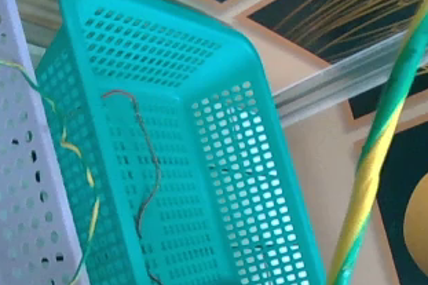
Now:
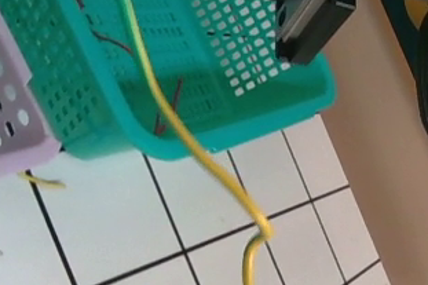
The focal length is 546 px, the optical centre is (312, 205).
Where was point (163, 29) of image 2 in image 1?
[199, 251]
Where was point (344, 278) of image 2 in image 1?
out of view
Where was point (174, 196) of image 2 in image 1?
out of view
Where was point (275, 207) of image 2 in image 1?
out of view
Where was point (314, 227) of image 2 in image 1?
out of view
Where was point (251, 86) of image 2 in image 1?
out of view
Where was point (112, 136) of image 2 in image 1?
out of view
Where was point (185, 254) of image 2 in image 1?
out of view
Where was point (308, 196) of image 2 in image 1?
out of view
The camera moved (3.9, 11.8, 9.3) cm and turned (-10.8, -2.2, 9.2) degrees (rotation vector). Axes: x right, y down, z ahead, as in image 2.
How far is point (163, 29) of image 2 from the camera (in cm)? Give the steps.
Same point in image 1: (199, 251)
Lens distortion: small
With the camera's turn undone = (199, 251) rotated by (10.8, 2.2, -9.2) degrees = (221, 164)
Disparity in y = 164 − 29 = 135 px
Pixels from centre = 164 − 205 = -41 px
Depth = (focal length × move down − pixels from centre × move ahead) ÷ disparity = (546 × 11.8 − (-41) × 9.3) ÷ 135 = (6442.8 − (-381.3)) ÷ 135 = 6824.1 ÷ 135 = 50.5 cm
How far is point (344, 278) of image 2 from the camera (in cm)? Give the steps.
Same point in image 1: out of view, so can't triangulate
Estimated depth ≈ 61.1 cm
